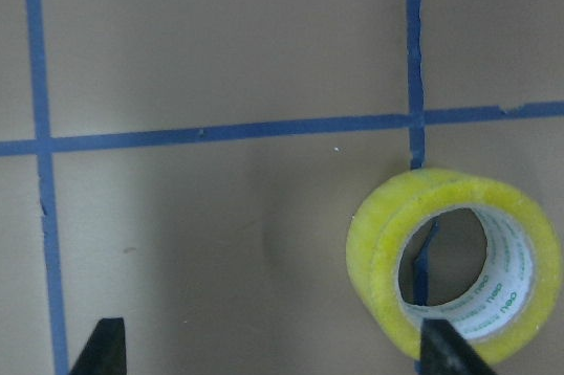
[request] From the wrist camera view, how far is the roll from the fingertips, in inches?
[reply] approximately 6.6 inches
